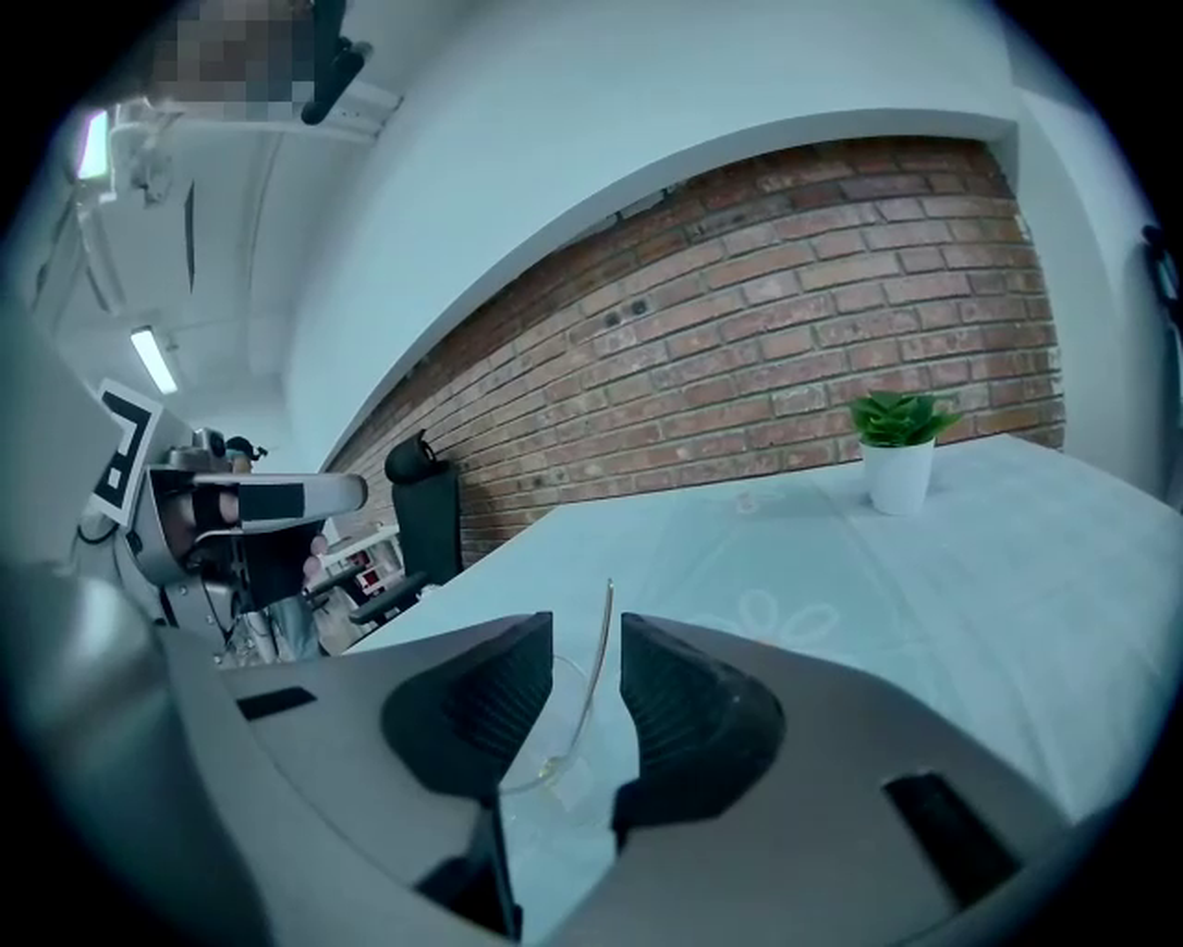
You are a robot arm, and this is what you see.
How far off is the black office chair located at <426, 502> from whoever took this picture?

approx. 974 mm

